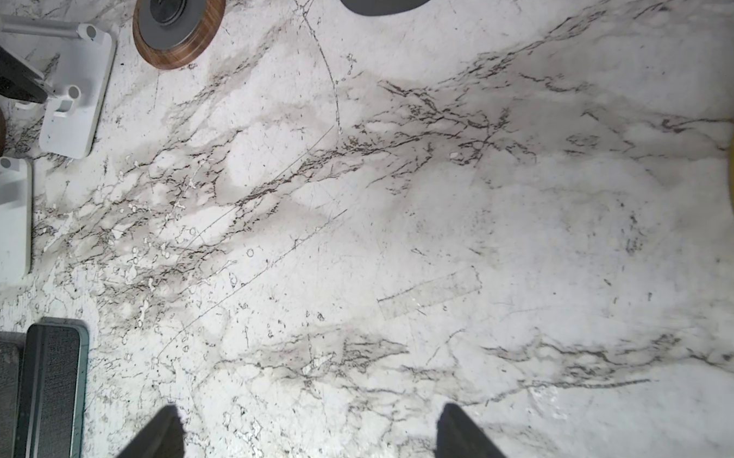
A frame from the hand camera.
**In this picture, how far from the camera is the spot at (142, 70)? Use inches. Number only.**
11.3

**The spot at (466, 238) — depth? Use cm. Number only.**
21.9

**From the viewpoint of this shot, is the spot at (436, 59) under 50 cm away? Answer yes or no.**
Yes

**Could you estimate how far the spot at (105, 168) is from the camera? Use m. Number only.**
0.287

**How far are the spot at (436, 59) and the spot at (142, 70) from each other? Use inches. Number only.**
9.6

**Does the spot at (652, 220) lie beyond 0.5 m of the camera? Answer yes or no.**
No

